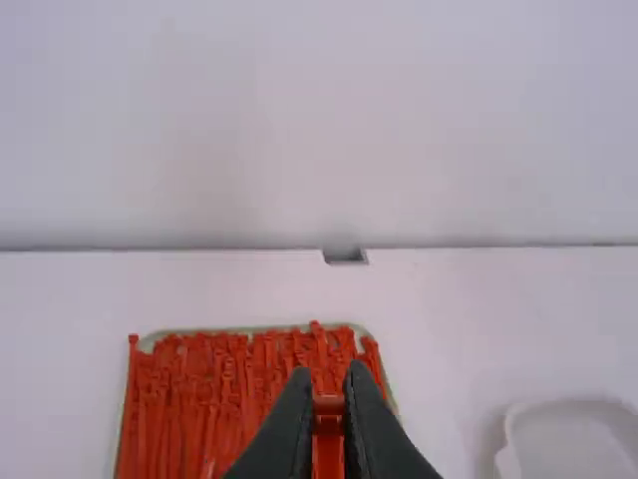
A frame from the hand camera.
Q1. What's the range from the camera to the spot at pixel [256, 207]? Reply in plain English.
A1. 0.507 meters.

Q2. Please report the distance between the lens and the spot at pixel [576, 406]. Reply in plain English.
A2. Around 0.439 meters.

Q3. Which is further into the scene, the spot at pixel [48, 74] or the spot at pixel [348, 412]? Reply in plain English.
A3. The spot at pixel [48, 74] is more distant.

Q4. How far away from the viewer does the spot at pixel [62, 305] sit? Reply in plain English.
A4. Its depth is about 0.409 meters.

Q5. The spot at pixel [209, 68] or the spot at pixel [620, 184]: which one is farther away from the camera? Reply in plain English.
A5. It's the spot at pixel [620, 184].

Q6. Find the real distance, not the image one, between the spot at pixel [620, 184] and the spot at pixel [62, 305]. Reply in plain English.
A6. Roughly 0.834 meters.

